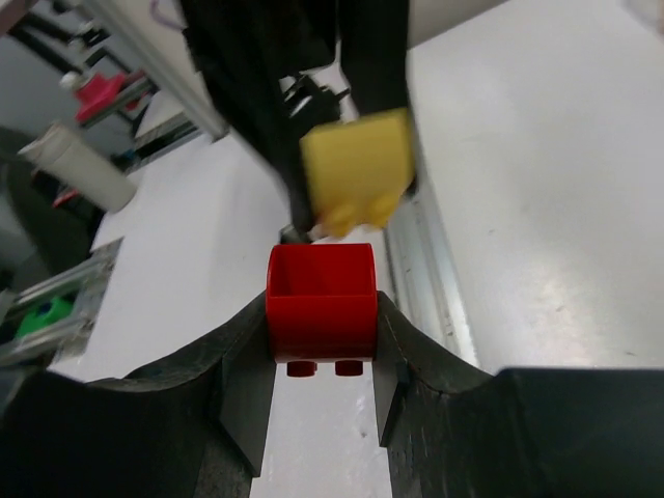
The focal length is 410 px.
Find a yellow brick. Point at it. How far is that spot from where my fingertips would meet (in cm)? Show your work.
Where the fingertips would meet: at (325, 298), depth ≈ 14.9 cm
Yellow brick: at (358, 171), depth ≈ 13.1 cm
Forward = object depth - fingertip depth = 13.1 - 14.9 = -1.8 cm
Right of the fingertips ≈ 1.1 cm
Down from the fingertips ≈ -4.3 cm
Distance = sqrt(forward^2 + right^2 + down^2) = sqrt((-1.8)^2 + 1.1^2 + (-4.3)^2) = 4.8 cm
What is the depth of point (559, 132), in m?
0.444
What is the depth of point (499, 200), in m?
0.433
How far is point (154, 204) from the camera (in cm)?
79.4
